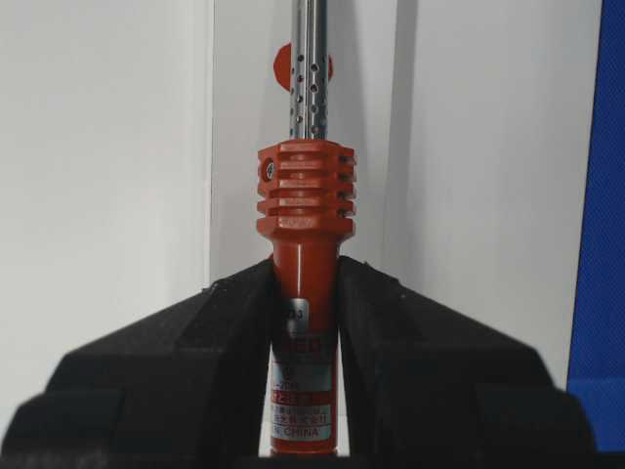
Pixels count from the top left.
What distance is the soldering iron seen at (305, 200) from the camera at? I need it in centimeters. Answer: 14.7 cm
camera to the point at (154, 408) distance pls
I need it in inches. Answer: 2.9 in
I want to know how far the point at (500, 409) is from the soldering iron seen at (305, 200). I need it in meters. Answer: 0.082 m
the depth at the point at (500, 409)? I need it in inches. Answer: 2.9 in
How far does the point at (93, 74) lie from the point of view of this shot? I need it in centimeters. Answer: 19.1 cm
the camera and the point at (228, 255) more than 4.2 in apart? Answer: yes
